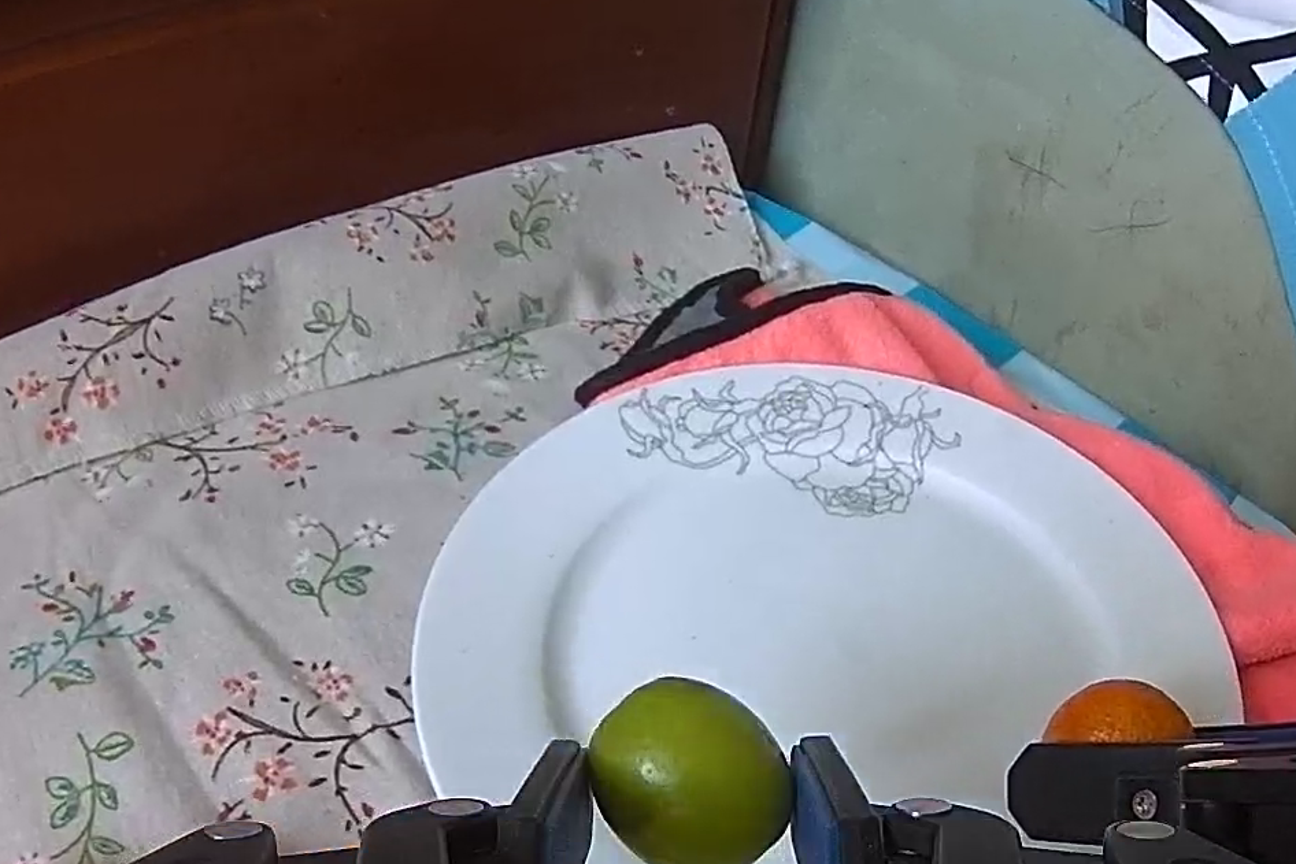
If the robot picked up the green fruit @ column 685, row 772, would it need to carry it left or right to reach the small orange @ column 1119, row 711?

right

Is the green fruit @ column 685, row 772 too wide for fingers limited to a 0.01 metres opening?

yes

